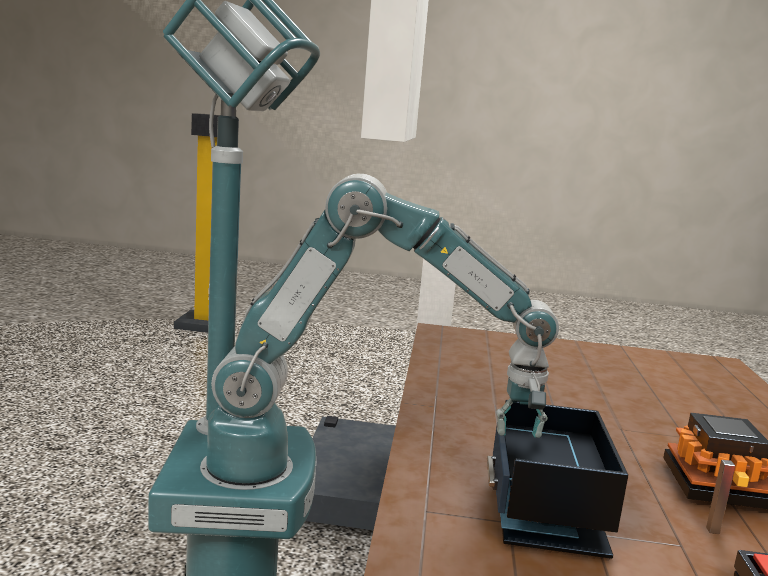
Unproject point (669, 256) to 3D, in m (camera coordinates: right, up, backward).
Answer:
(2.568, 0.283, -6.277)

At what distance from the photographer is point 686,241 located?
20.441 feet

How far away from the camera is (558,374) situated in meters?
1.887

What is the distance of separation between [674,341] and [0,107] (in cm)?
634.6

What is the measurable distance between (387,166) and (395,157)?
4.29 inches

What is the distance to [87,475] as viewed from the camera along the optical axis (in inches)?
108.57

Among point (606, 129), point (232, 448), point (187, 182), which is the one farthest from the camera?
point (187, 182)

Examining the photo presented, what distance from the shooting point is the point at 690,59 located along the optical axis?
19.286 feet

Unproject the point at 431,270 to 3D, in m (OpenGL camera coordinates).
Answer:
(0.164, 0.061, -2.416)

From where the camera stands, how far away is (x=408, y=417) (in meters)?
1.538

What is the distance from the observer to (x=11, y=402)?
3.325 m

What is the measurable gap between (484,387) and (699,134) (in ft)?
16.950

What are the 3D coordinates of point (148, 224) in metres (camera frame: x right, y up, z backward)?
(-2.272, 0.613, -6.733)

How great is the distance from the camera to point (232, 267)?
1.329m

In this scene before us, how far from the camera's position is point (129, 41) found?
6.344 meters

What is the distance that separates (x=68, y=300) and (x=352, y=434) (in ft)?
9.776

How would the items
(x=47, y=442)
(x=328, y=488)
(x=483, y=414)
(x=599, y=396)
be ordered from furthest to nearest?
(x=47, y=442) → (x=328, y=488) → (x=599, y=396) → (x=483, y=414)

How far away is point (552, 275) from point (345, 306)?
6.951 ft

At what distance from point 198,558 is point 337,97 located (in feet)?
17.956

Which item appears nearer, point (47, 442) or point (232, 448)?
point (232, 448)

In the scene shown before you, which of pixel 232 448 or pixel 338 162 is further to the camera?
pixel 338 162

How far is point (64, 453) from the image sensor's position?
290.7cm
